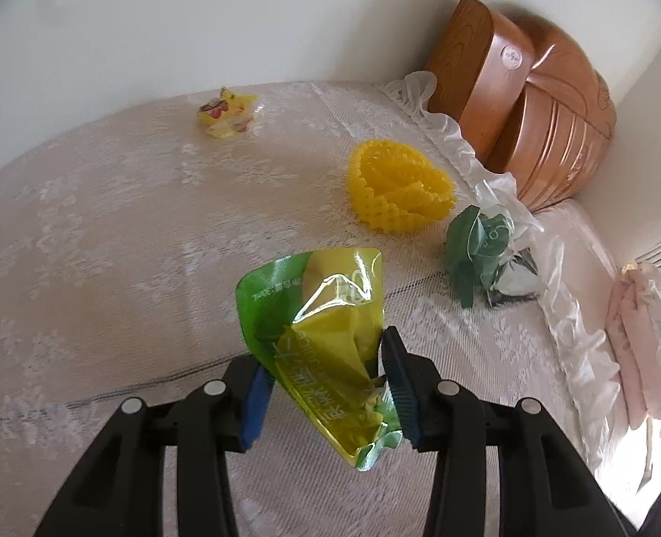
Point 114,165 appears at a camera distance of 18.6 cm.
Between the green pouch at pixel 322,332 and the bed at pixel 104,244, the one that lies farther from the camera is the bed.
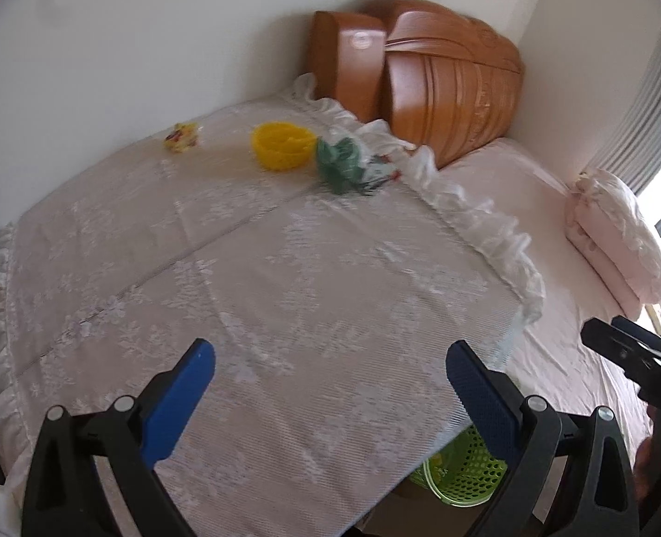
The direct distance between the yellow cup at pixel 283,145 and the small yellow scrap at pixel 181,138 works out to 16.6 cm.
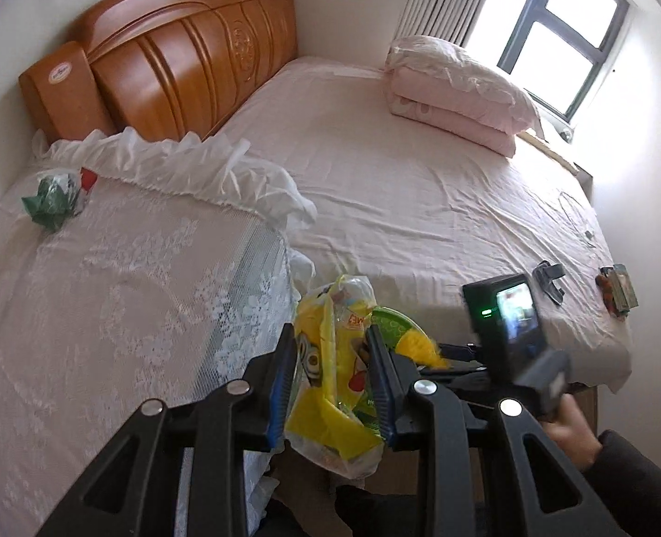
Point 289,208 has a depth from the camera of 30.7 cm.
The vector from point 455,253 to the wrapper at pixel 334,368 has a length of 70.5 cm.
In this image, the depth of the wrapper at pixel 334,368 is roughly 10.7 cm.
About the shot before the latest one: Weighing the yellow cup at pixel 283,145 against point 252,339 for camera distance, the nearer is point 252,339.
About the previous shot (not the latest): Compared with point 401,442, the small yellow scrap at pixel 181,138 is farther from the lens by 14.3 cm.
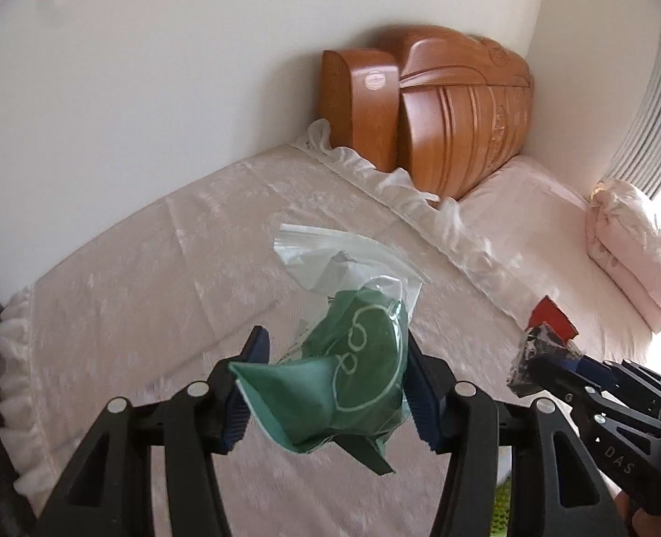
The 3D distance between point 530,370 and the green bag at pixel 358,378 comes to 13.4 cm.
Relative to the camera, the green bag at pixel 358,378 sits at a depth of 8.4 cm.
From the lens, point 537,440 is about 4.8 cm away.
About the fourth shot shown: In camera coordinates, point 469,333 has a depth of 29.8 cm.
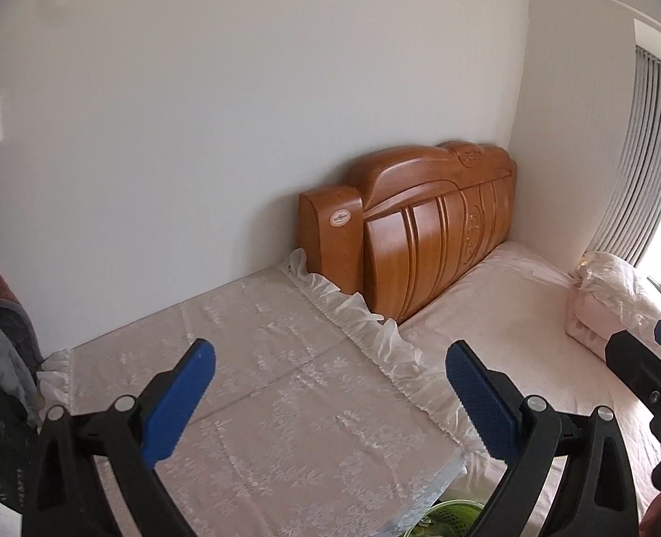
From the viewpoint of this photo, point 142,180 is 42.5 cm away.
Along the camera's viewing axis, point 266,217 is 64.1 cm out.
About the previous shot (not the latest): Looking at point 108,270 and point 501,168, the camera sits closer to point 108,270.
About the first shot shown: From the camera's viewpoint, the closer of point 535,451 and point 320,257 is point 535,451.
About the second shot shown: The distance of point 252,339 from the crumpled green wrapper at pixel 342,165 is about 23.0 cm.
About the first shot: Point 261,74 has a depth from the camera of 28.0 cm.
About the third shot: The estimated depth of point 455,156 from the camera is 99.7 cm.
